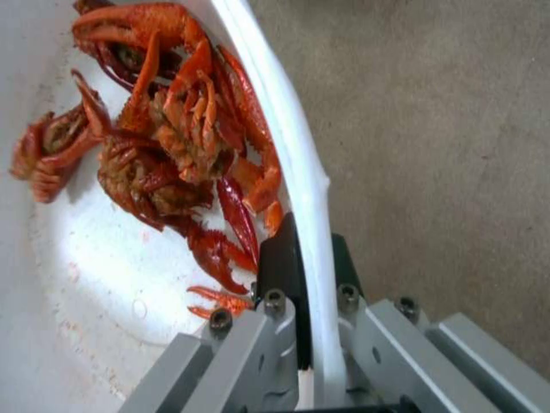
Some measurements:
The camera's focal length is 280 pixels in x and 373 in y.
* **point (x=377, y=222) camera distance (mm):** 716
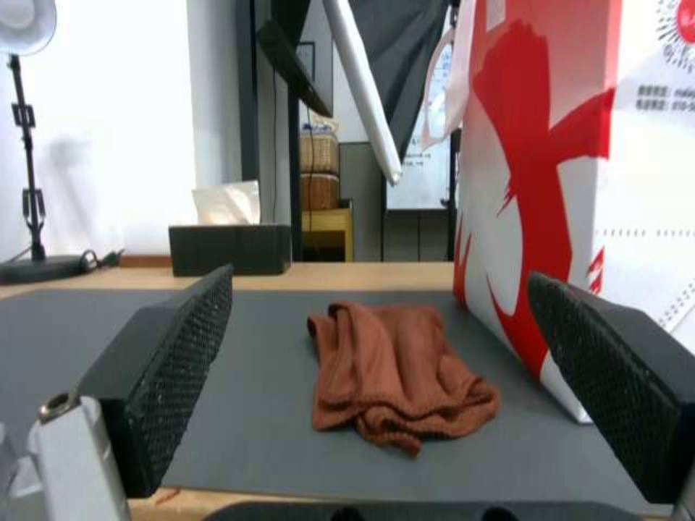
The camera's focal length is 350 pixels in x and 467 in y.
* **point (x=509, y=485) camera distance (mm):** 191
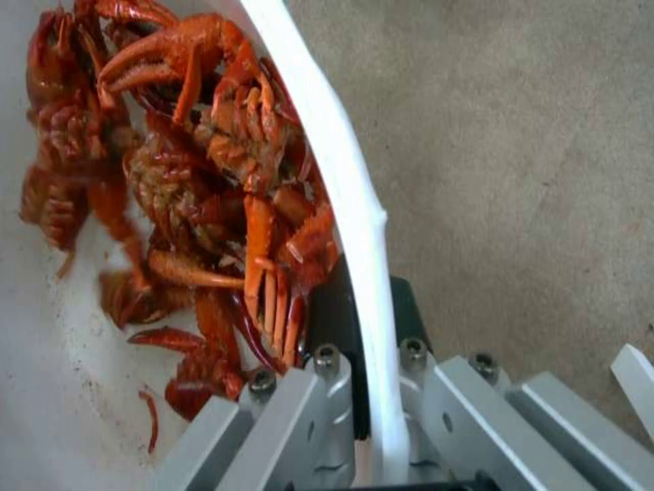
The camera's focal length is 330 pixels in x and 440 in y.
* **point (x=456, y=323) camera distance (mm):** 735
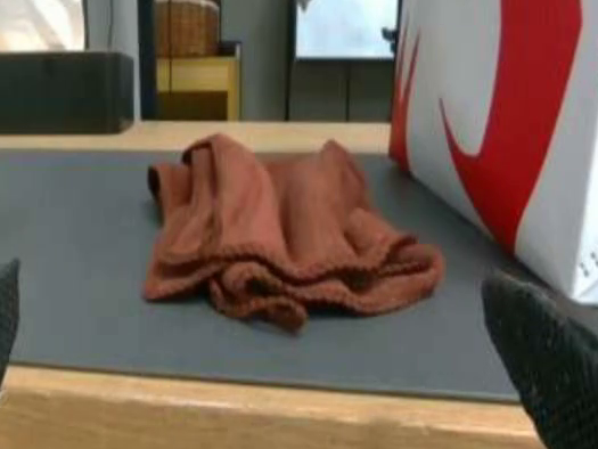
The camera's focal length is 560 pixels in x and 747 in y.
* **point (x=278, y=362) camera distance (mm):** 194
